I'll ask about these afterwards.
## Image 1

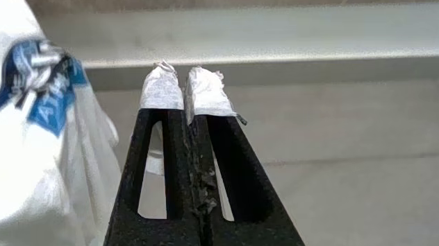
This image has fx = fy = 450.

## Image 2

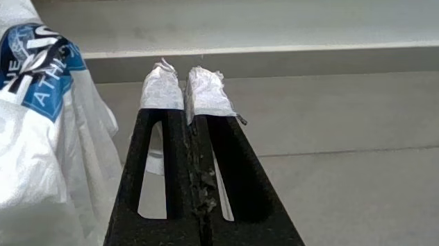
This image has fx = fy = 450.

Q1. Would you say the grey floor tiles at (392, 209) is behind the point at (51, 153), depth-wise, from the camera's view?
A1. Yep.

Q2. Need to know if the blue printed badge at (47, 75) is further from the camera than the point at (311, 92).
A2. Nope.

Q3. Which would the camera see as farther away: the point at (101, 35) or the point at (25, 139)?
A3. The point at (101, 35).

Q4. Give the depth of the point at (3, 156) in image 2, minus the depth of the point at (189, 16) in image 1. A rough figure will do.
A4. -49 centimetres.

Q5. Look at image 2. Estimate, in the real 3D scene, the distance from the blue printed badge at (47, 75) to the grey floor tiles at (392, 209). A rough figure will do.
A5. 66 centimetres.

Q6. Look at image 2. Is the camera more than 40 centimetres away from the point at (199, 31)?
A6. Yep.

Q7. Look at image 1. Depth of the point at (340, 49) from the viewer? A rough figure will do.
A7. 105 centimetres.

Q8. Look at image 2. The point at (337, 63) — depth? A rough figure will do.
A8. 106 centimetres.

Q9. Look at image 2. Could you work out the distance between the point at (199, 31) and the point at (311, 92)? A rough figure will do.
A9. 28 centimetres.

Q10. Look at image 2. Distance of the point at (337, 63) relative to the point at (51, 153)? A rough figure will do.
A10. 77 centimetres.

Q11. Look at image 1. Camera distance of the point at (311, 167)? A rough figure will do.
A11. 93 centimetres.

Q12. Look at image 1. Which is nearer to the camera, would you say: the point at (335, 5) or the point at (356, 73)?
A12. The point at (335, 5).

